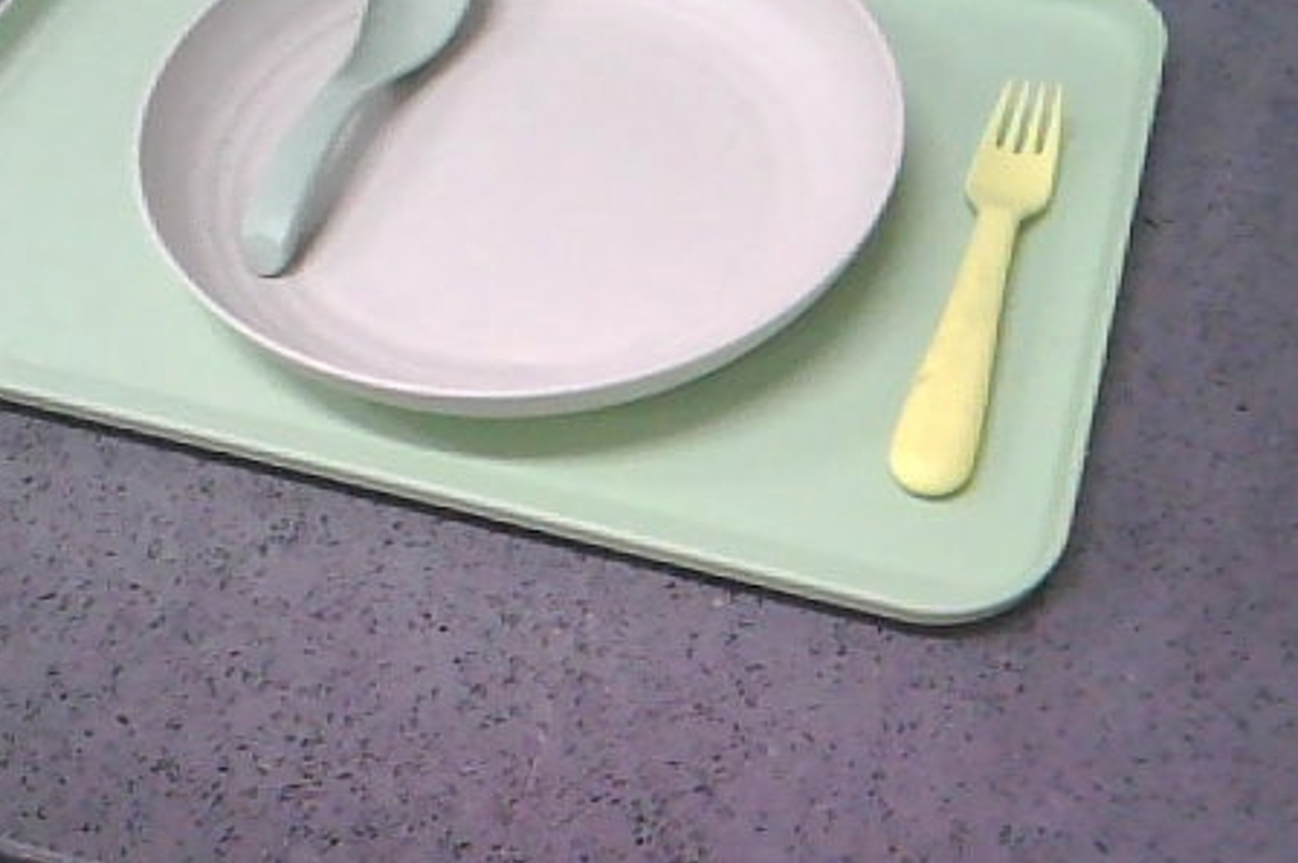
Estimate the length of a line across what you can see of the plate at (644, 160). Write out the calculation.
Real size ~ 21.3 cm
Edge pixels: (140, 191), (890, 191)
Size in pixels = 890 - 140 = 750 px
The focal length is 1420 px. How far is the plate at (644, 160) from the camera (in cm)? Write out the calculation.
Depth = focal length * real size / size in pixels = 1420 * 21.3 / 750 = 40.3 cm
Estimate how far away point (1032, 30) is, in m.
0.475
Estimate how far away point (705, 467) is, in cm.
38.6
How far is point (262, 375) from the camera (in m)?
0.409
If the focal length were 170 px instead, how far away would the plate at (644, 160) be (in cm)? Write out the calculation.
Depth = focal length * real size / size in pixels = 170 * 21.3 / 750 = 4.8 cm
